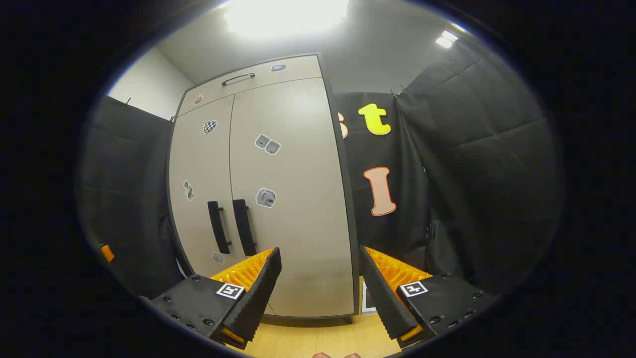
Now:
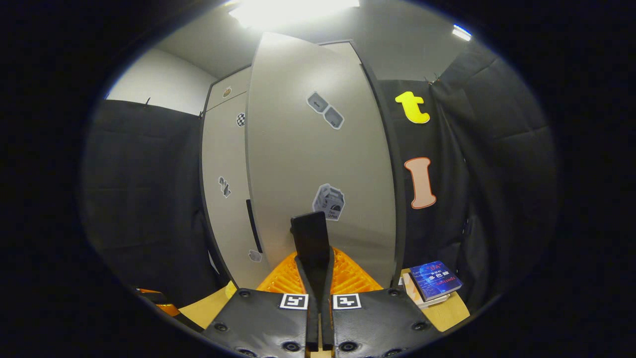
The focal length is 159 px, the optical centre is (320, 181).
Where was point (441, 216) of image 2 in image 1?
[402, 222]
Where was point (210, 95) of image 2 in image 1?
[183, 101]
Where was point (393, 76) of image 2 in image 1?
[359, 89]
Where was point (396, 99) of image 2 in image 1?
[359, 111]
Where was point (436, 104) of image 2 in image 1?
[398, 115]
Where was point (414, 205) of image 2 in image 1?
[374, 212]
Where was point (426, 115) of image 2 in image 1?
[387, 126]
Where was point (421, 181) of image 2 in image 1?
[380, 190]
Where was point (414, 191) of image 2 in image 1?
[373, 199]
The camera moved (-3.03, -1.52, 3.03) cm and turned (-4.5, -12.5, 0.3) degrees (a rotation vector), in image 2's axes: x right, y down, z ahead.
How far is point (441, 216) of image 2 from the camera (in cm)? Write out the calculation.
Match in image 1: (402, 222)
Lens distortion: too large to triangulate
Estimated depth ~ 73.8 cm
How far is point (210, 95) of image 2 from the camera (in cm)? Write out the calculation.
Match in image 1: (183, 101)
Lens distortion: too large to triangulate
Estimated depth ~ 39.6 cm
